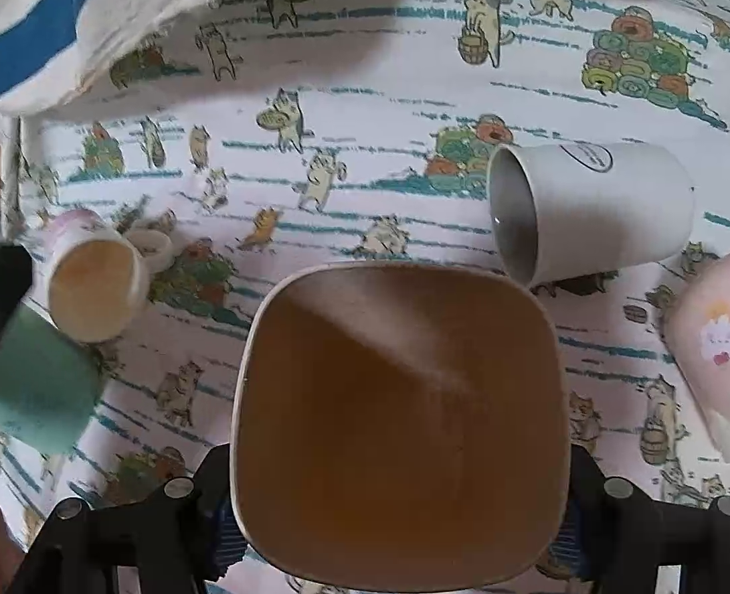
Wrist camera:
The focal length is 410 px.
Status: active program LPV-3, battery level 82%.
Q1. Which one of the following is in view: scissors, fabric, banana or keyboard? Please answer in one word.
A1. Fabric

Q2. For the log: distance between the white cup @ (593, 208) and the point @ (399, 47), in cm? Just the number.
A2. 15.8

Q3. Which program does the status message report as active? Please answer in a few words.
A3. Program LPV-3

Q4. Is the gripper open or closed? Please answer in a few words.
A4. Open, jaws spread wide apart

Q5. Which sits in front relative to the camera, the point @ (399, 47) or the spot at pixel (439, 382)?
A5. spot at pixel (439, 382)

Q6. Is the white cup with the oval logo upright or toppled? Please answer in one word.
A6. Toppled

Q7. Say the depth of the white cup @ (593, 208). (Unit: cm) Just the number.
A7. 17.6

